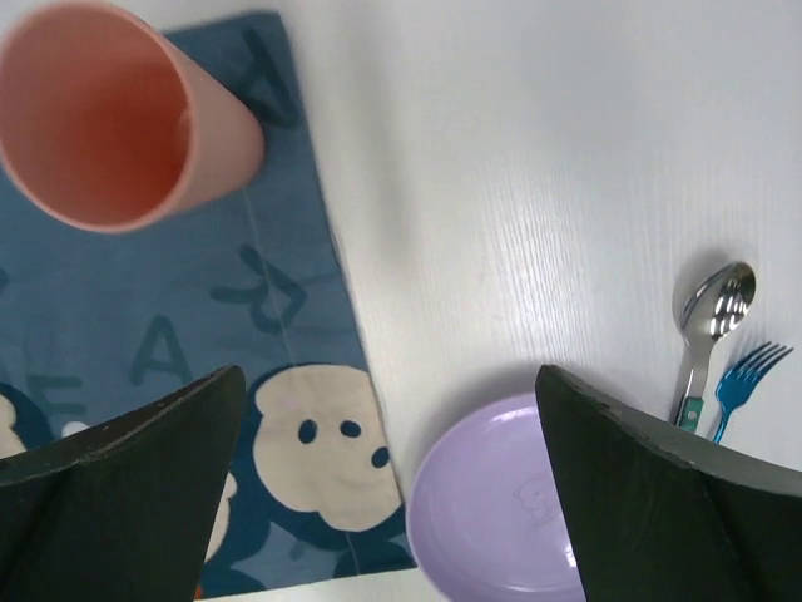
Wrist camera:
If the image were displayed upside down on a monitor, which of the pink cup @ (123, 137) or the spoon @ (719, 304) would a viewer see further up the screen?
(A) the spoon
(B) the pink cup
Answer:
A
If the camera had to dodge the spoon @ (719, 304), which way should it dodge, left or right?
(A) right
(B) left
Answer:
B
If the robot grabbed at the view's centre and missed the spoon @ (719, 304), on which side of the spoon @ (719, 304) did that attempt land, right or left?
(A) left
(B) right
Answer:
A
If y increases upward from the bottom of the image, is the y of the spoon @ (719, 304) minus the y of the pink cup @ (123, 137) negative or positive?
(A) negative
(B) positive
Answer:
A
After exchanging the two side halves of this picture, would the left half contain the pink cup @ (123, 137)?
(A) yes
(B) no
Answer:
B
